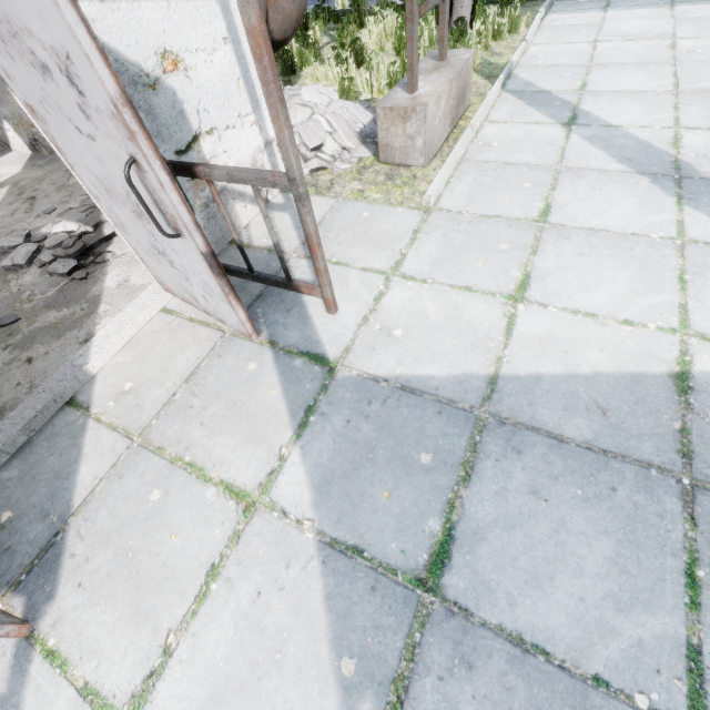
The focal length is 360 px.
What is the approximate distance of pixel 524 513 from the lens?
1.79 metres

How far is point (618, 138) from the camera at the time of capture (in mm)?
3791

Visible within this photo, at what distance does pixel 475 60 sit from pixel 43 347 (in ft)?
21.9

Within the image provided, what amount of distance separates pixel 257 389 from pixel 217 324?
2.66 ft

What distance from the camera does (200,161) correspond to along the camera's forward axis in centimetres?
311

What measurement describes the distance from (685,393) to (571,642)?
1.50 m

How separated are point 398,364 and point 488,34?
21.9ft

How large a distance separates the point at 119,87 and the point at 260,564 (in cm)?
222

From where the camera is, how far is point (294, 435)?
7.30 ft

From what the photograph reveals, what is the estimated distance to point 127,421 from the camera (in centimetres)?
247

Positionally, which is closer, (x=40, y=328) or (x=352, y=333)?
(x=352, y=333)

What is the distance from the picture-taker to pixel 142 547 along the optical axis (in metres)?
1.95

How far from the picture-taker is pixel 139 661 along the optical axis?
5.39 ft

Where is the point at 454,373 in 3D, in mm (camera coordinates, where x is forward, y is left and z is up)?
(2332, -652, -120)

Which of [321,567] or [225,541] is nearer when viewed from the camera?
[321,567]

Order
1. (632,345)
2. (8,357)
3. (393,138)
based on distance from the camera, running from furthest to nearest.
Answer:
(393,138)
(8,357)
(632,345)

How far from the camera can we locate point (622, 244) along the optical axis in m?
2.82

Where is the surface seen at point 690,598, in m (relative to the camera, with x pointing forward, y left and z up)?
(1.51, -1.42, -1.03)

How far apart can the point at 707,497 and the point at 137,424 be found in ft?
10.8

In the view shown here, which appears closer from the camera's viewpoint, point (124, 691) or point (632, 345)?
point (124, 691)

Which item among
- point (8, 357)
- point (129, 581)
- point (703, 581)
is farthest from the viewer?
point (8, 357)

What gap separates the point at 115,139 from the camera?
1646 mm

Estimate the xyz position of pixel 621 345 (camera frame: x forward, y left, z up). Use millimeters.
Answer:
(2281, -1715, 61)
